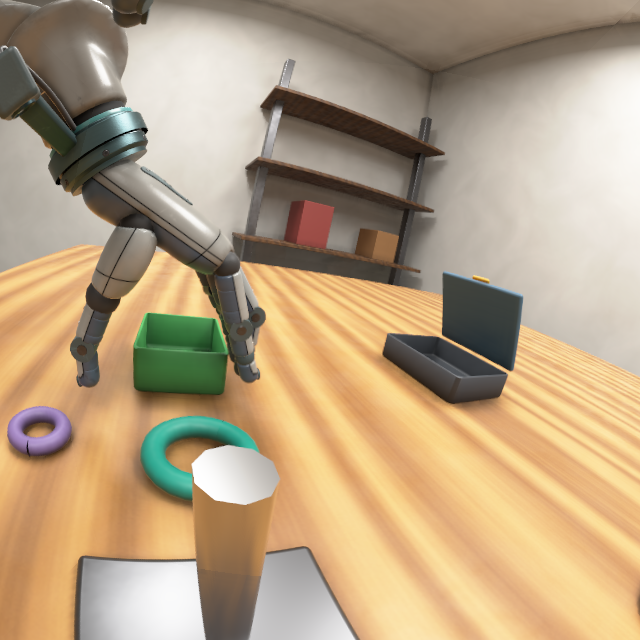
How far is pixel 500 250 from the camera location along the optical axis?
6.245ft

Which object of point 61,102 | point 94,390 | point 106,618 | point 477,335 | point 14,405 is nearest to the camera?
point 106,618

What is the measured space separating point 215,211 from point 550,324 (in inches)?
90.66

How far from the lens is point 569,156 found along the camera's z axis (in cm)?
138.4

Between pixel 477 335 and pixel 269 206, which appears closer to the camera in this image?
pixel 477 335

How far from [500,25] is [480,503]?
2.80m

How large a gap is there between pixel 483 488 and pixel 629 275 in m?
1.71

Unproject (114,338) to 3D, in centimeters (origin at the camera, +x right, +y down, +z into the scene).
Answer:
(-23.2, 2.1, 32.3)

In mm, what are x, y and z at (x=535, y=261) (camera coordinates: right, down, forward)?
(1287, -349, 1658)

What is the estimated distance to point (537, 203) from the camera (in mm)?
1630

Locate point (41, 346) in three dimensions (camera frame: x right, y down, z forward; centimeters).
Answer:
(-28.6, 2.7, 25.3)

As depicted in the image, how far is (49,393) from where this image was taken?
0.19m

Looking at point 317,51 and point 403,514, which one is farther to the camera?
point 317,51

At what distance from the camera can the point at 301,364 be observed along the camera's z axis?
37.8cm

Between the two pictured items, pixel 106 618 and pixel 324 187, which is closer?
pixel 106 618

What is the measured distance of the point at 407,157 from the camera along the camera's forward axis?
263.7cm

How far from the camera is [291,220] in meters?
2.28

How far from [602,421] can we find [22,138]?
3132 mm

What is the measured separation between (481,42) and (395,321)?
8.609 ft

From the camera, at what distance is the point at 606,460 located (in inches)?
9.67

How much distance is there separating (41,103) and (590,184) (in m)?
2.12

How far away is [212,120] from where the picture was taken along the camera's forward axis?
197.3cm

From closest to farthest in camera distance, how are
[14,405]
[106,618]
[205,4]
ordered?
[106,618] → [14,405] → [205,4]
